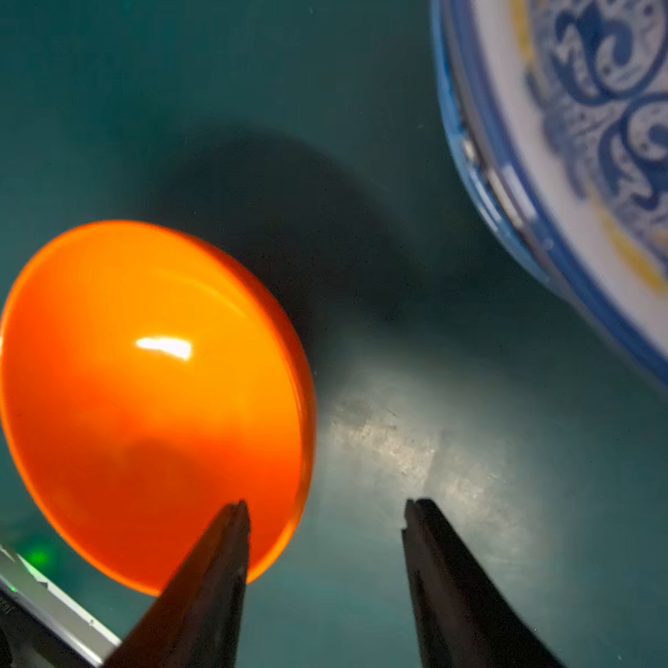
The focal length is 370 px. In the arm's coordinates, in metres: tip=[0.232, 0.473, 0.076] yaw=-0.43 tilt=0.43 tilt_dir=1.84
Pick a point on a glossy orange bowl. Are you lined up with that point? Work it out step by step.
Glossy orange bowl: at (142, 393)
Where the gripper would land: (372, 432)
Offset right in the image ≈ -0.088 m
Offset up in the image ≈ 0.015 m
Image right, in the arm's axes = (cos(yaw), sin(yaw)) = (cos(-0.43), sin(-0.43)) = (0.909, -0.417)
Image up, in the arm's axes = (-sin(yaw), cos(yaw)) = (0.417, 0.909)
Move = offset right × image right + offset up × image up = -0.088 × (0.909, -0.417) + 0.015 × (0.417, 0.909) = (-0.074, 0.050) m
Target = tip + move = (0.232, 0.473) + (-0.074, 0.050) = (0.158, 0.523) m
Length of the move = √((-0.074)² + 0.050²) = 0.089 m
Lined up (within 0.02 m)? 0.089 ≥ 0.02, so no
